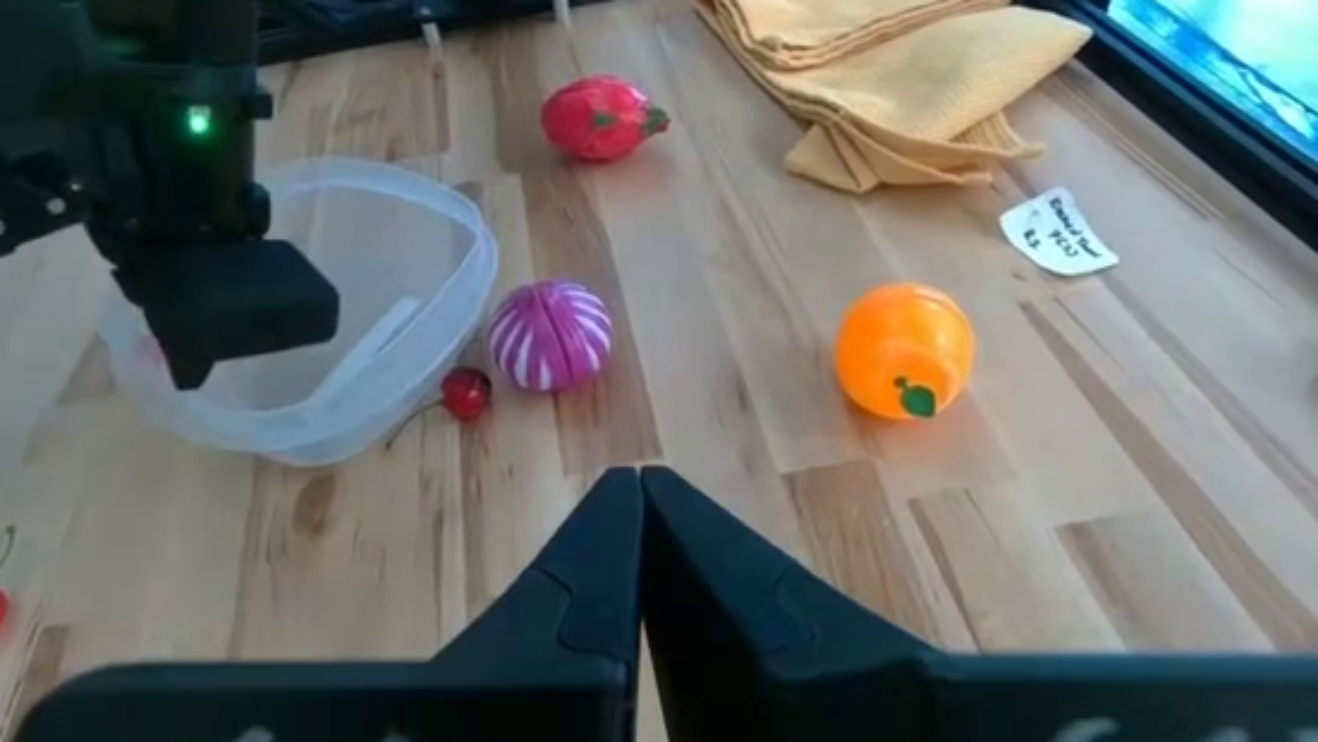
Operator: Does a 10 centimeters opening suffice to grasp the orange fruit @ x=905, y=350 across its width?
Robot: yes
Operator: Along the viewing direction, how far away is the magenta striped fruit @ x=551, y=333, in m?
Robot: 0.349 meters
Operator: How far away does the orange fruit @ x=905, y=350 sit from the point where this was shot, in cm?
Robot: 30.7 centimeters
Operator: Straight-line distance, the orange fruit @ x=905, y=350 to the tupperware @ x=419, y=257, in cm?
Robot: 19.8 centimeters
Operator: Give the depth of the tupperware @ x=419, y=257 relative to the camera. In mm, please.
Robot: 322 millimeters
